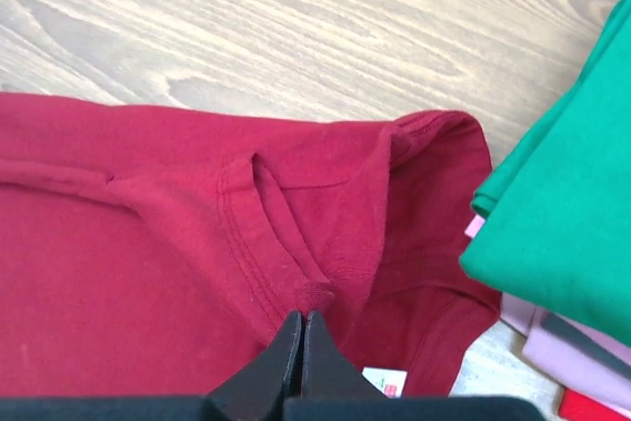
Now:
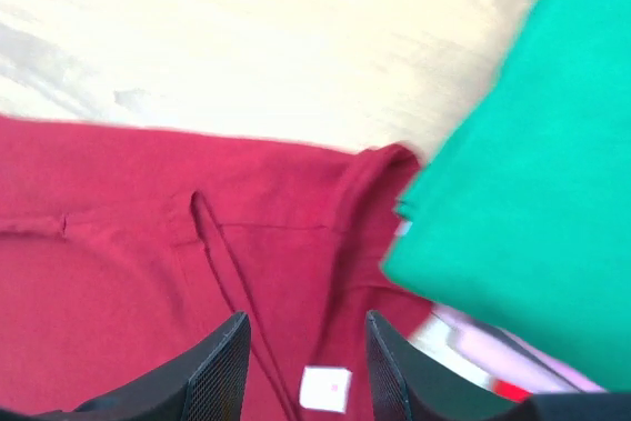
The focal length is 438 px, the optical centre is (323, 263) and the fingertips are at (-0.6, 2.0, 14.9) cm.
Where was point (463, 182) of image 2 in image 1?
[553, 171]
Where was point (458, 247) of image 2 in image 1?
[547, 238]
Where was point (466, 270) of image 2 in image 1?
[557, 263]
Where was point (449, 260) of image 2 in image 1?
[537, 252]
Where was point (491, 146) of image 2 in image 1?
[584, 134]
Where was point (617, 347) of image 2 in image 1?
out of view
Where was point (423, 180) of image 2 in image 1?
[503, 172]
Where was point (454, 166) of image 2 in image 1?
[540, 155]
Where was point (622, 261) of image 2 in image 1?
out of view
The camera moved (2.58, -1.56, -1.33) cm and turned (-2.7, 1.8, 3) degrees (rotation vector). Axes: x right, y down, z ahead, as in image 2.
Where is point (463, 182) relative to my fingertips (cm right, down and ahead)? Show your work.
Same point in image 1: (553, 171)
Lens distortion: small
Without the rotation = (553, 171) rotated by (2.7, -1.8, -3) degrees = (533, 139)
Shift in x = 533 - 463 = 70 px
Pixels from centre = 533 - 323 = 210 px
Depth = (focal length · move right - pixels from centre · move ahead) / shift = (438 · 2.58 - 210 · (-1.33)) / 70 = (1130.04 - (-279.3)) / 70 = 1409.34 / 70 = 20.1 cm
Right of the camera = (x - centre x) · depth / focal length = (463 - 323) · 20.1 / 438 = 6.4 cm
Down from the camera = (y - centre y) · depth / focal length = (182 - 263) · 20.1 / 438 = -3.7 cm
Offset = (right, down, depth) - fingertips = (6.4, -3.7, 20.1) - (-0.6, 2.0, 14.9) = (7.0, -5.7, 5.2) cm
Between the fingers? no
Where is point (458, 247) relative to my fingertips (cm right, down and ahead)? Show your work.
Same point in image 1: (547, 238)
Lens distortion: small
Without the rotation = (547, 238) rotated by (2.7, -1.8, -3) degrees = (529, 207)
Shift in x = 529 - 458 = 71 px
Pixels from centre = 529 - 323 = 206 px
Depth = (focal length · move right - pixels from centre · move ahead) / shift = (438 · 2.58 - 206 · (-1.33)) / 71 = (1130.04 - (-273.98)) / 71 = 1404.02 / 71 = 19.8 cm
Right of the camera = (x - centre x) · depth / focal length = (458 - 323) · 19.8 / 438 = 6.1 cm
Down from the camera = (y - centre y) · depth / focal length = (247 - 263) · 19.8 / 438 = -0.7 cm
Offset = (right, down, depth) - fingertips = (6.1, -0.7, 19.8) - (-0.6, 2.0, 14.9) = (6.7, -2.7, 4.9) cm
Between the fingers? no
